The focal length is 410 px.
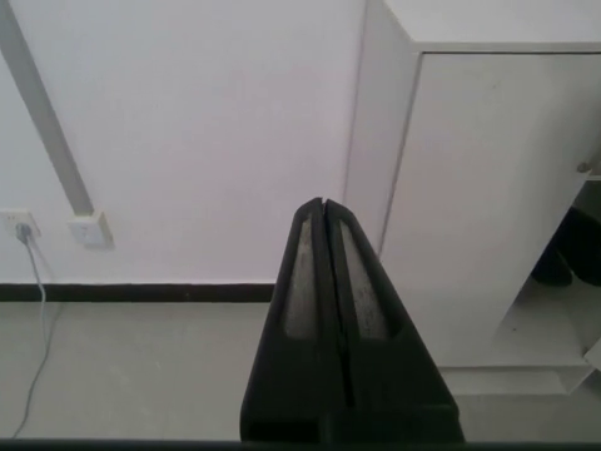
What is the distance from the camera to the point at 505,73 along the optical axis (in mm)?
382

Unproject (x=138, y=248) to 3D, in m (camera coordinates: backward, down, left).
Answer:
(-0.896, 0.051, 0.358)

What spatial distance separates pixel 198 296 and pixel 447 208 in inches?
27.09

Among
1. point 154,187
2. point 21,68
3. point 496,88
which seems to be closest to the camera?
point 496,88

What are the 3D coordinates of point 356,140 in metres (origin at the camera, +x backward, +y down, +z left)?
(-0.683, -0.139, -0.090)

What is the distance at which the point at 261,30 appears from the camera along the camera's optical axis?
0.607 m

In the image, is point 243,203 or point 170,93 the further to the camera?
point 243,203

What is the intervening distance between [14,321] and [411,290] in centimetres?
93.7

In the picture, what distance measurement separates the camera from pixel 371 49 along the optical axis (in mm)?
553

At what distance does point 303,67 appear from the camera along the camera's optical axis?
64.2cm

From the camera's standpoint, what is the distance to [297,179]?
78.6cm

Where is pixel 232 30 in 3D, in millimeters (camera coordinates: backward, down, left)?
(-605, -286, 101)

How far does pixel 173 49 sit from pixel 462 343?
2.224 feet

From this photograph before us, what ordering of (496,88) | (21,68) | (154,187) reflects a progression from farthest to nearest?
1. (154,187)
2. (21,68)
3. (496,88)

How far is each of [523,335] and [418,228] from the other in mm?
501

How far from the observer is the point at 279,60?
63.6 cm

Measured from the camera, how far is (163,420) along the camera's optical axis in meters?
0.817

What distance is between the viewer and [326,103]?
26.89 inches

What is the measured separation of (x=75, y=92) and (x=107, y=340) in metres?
0.564

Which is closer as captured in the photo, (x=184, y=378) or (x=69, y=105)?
(x=69, y=105)

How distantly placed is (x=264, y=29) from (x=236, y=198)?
0.322 meters

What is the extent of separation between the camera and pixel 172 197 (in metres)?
0.805

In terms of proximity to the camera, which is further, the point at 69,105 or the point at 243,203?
the point at 243,203
